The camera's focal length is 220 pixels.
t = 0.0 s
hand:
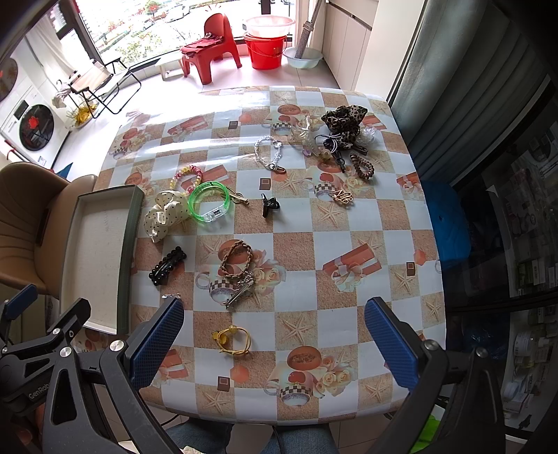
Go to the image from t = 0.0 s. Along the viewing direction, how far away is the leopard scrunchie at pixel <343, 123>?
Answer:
38.3 cm
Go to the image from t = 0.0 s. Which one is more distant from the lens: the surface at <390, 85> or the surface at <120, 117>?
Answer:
the surface at <120, 117>
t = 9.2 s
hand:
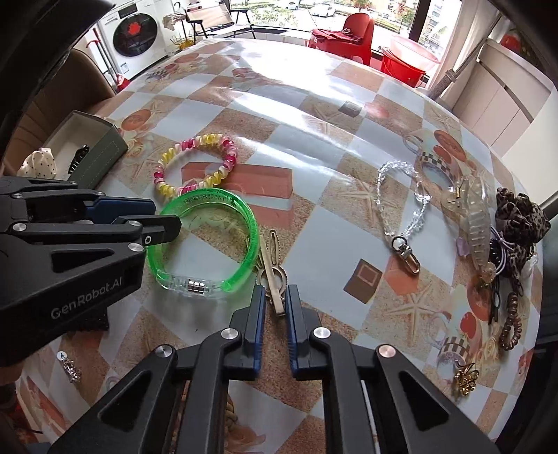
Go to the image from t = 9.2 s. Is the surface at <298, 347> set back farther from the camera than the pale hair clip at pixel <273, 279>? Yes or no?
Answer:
no
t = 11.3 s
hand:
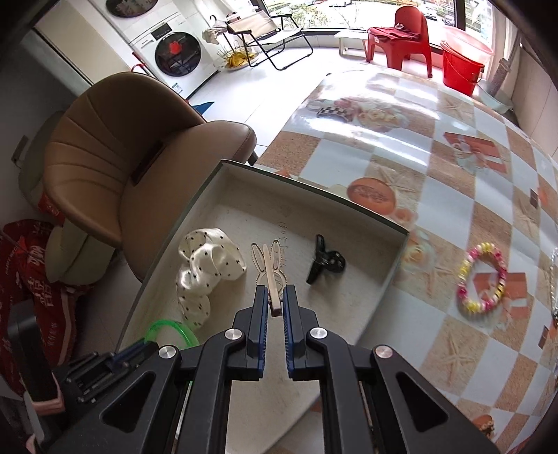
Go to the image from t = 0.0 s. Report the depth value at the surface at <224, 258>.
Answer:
33.9 cm
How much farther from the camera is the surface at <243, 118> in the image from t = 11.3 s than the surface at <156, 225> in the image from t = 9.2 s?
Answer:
110.6 cm
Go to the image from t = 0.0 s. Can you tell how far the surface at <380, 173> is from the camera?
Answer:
39.1 cm
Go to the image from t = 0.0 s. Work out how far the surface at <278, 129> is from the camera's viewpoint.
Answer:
42.5 cm
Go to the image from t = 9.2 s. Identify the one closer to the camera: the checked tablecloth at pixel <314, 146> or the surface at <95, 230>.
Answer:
the surface at <95, 230>
